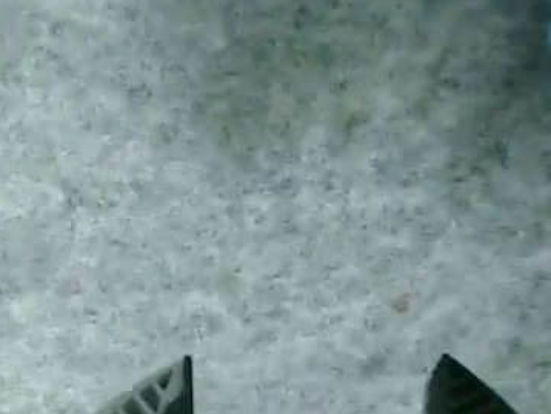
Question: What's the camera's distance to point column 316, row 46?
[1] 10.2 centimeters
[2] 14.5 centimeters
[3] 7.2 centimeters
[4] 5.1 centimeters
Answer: [2] 14.5 centimeters

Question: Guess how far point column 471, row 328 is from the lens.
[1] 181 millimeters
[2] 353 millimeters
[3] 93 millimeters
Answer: [1] 181 millimeters

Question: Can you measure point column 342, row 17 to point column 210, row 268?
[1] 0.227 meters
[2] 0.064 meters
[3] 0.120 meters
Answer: [2] 0.064 meters

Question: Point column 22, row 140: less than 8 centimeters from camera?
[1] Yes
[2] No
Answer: [2] No

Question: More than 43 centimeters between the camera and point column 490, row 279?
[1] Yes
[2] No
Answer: [2] No

